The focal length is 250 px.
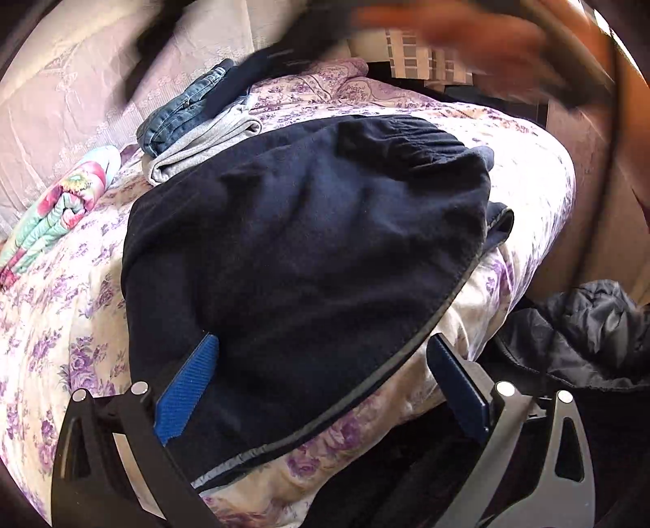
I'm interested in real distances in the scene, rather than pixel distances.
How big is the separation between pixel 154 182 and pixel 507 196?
1.529 ft

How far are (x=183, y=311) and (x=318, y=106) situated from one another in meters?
0.780

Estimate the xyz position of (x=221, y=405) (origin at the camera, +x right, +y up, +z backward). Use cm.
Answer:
(-4.0, -5.5, -8.2)

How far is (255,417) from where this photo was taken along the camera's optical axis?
0.079 metres

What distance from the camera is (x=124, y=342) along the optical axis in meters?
0.122

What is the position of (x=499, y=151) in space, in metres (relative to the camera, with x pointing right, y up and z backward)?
(0.254, 0.165, -0.264)

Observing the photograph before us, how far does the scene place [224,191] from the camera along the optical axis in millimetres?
137

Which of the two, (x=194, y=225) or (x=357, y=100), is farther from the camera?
(x=357, y=100)

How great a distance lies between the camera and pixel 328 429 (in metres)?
0.087

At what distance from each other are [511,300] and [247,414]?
0.183 m

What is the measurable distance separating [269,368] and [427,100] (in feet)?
2.733

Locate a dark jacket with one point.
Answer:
(588, 337)

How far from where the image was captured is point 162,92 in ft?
1.812

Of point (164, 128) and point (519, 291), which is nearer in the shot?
point (519, 291)

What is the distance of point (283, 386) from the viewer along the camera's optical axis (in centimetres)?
8.5

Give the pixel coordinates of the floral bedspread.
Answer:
[61, 293]

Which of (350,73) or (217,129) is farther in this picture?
(350,73)

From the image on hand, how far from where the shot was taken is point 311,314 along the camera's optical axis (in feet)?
0.328

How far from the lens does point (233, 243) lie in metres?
0.121
